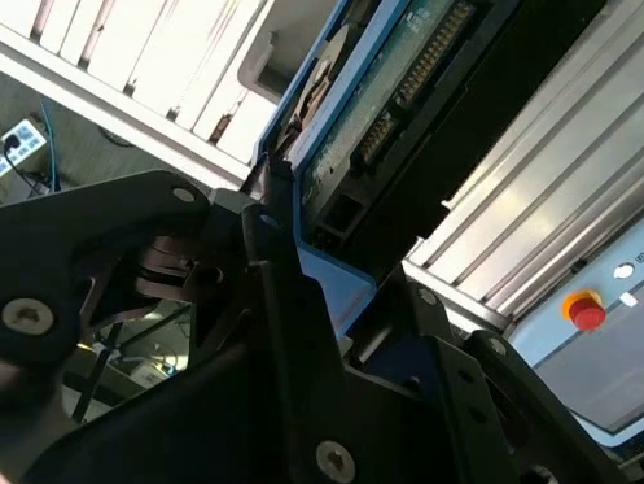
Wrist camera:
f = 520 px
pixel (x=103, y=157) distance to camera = 1322mm.
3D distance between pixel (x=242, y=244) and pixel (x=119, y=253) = 27mm.
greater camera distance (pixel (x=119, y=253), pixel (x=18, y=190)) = Pixel (x=18, y=190).
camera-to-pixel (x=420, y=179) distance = 122mm.
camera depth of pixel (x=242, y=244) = 111mm.
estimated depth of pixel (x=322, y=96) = 177mm.
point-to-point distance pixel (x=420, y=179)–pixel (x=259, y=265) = 47mm.
